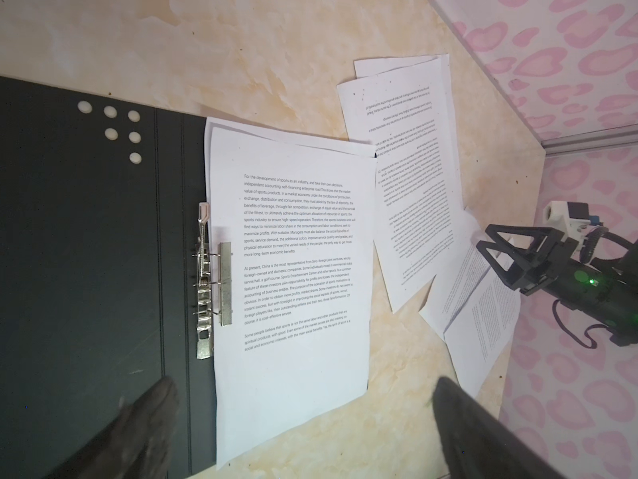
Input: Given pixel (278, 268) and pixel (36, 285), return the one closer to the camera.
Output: Pixel (36, 285).
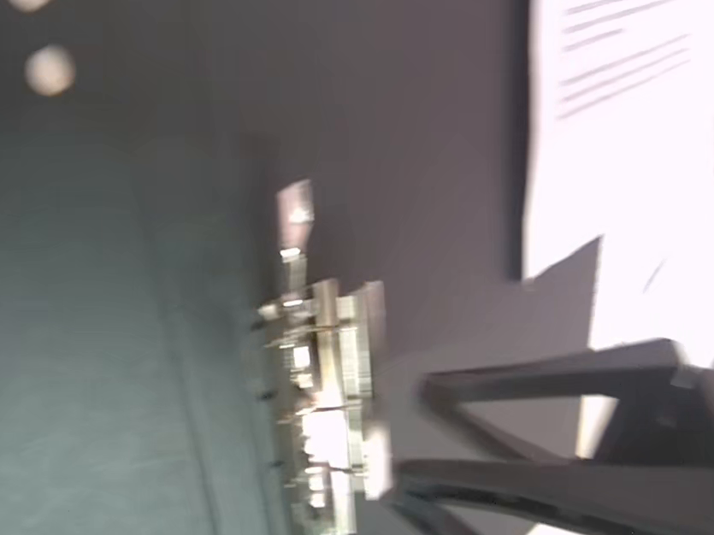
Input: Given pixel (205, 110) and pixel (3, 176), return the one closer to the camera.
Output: Pixel (3, 176).
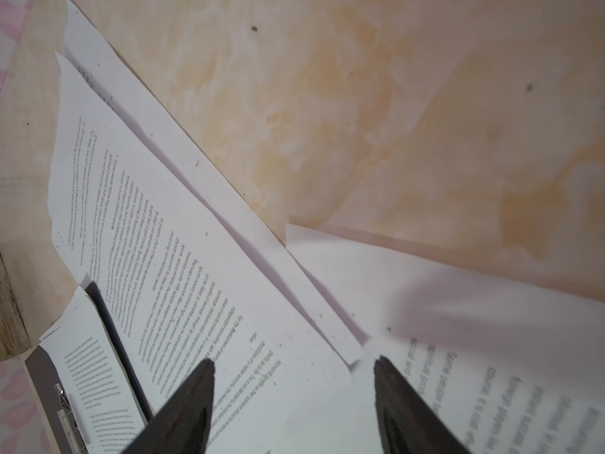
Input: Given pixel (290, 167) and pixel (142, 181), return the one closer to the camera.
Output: Pixel (290, 167).
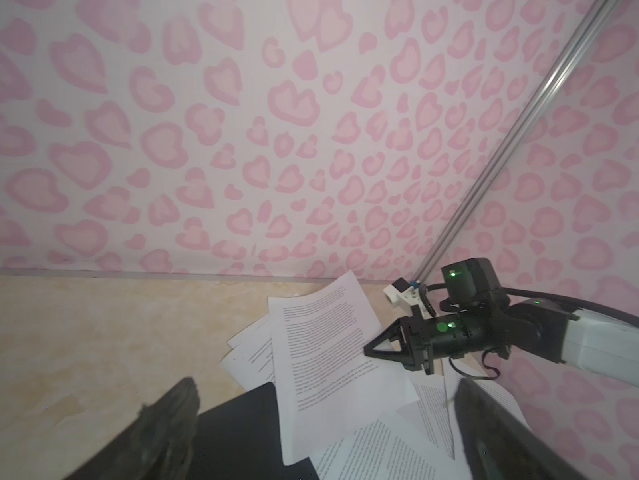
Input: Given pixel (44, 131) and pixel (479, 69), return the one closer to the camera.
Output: Pixel (44, 131).
